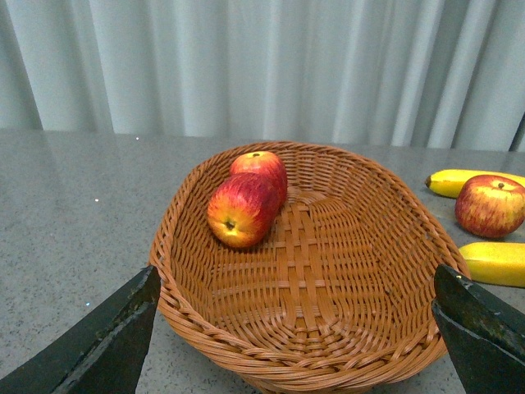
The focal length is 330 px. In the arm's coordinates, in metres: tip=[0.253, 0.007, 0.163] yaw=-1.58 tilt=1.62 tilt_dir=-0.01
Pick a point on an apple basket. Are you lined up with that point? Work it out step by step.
Apple basket: at (316, 309)
Going straight down, the gripper lands: below the picture
Offset right in the picture ≈ 0.039 m
Offset up in the picture ≈ 0.115 m
Picture right, in the arm's axes = (cos(yaw), sin(yaw)) = (cos(-1.58), sin(-1.58)) = (-0.009, -1.000)
Picture up, in the arm's axes = (-sin(yaw), cos(yaw)) = (1.000, -0.009)
Move = offset right × picture right + offset up × picture up = 0.039 × (-0.009, -1.000) + 0.115 × (1.000, -0.009) = (0.115, -0.040) m
Goal = tip + move = (0.253, 0.007) + (0.115, -0.040) = (0.368, -0.033) m
Distance to move = √(0.115² + (-0.040)²) = 0.122 m
Lined up (within 0.02 m)? 0.122 ≥ 0.02, so no
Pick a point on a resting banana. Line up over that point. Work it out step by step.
Resting banana: at (496, 263)
Going straight down, the gripper lands: below the picture
Offset right in the picture ≈ 0.214 m
Offset up in the picture ≈ 0.162 m
Picture right, in the arm's axes = (cos(yaw), sin(yaw)) = (cos(-1.58), sin(-1.58)) = (-0.009, -1.000)
Picture up, in the arm's axes = (-sin(yaw), cos(yaw)) = (1.000, -0.009)
Move = offset right × picture right + offset up × picture up = 0.214 × (-0.009, -1.000) + 0.162 × (1.000, -0.009) = (0.160, -0.215) m
Goal = tip + move = (0.253, 0.007) + (0.160, -0.215) = (0.413, -0.208) m
Distance to move = √(0.160² + (-0.215)²) = 0.268 m
Already lined up (within 0.02 m)? 0.268 ≥ 0.02, so no
